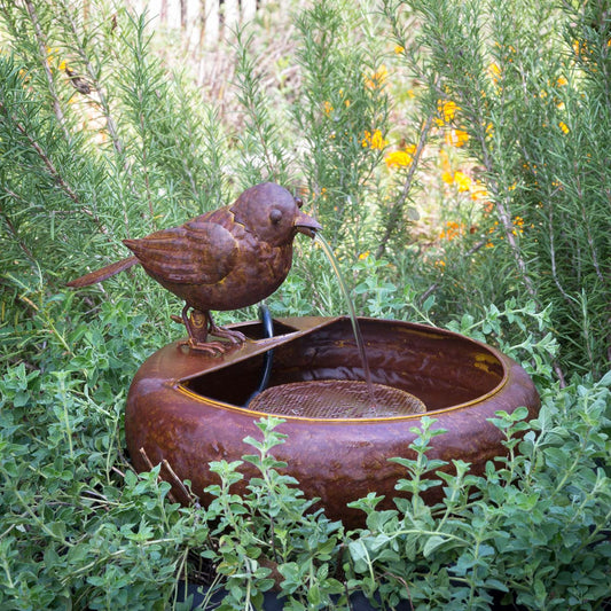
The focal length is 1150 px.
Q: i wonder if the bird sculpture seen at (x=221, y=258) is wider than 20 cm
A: No.
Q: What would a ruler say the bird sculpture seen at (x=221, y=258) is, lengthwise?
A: About 19.9 cm.
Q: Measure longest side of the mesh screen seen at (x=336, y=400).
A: About 14.8 cm.
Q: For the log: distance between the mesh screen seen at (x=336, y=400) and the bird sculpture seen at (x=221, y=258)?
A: About 18.8 cm.
